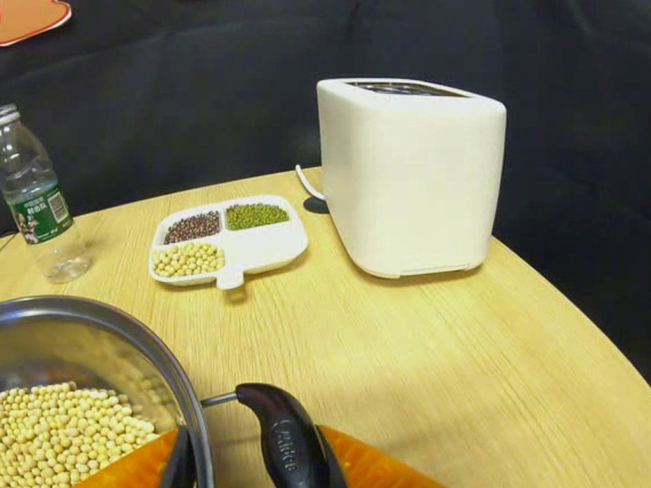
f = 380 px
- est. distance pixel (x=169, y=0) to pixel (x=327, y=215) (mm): 442
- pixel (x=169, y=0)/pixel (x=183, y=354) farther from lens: pixel (x=169, y=0)
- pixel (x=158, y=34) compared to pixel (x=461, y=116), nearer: pixel (x=461, y=116)
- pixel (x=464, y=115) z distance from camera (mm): 206
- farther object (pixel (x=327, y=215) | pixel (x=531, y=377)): pixel (x=327, y=215)
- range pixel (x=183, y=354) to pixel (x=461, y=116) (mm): 254
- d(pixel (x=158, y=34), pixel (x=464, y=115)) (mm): 471
